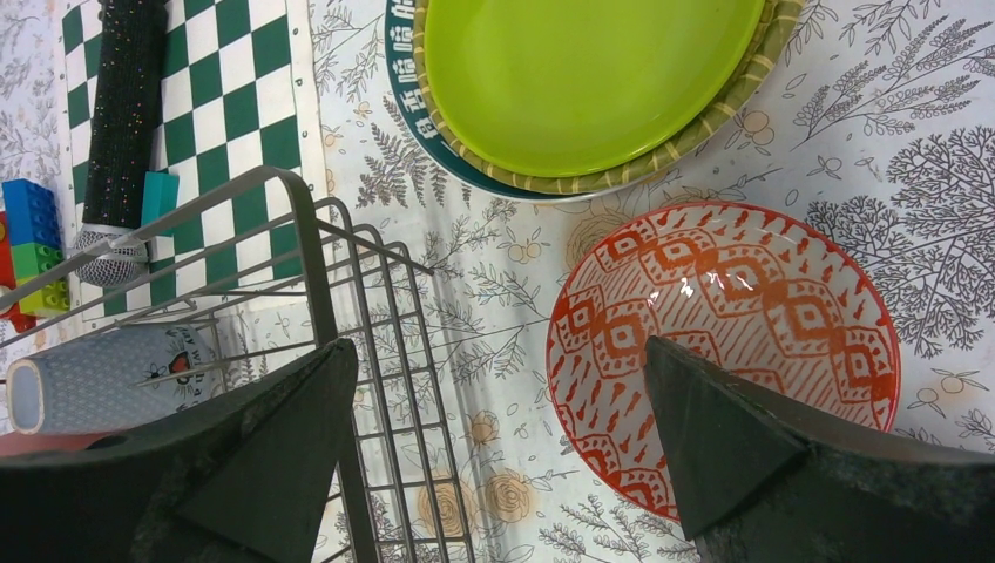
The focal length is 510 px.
In this image, is the dish rack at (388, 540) less than 40cm from the tips of the fingers?
Answer:
Yes
What about the lime-green plate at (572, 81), within 8cm of the jaw tips?
Answer:
No
what sideways move puts the gripper in line with the red-patterned bowl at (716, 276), in cm?
Answer:
9cm to the right
Depth of the red-patterned bowl from the viewer, in cm?
Answer:
Around 22cm
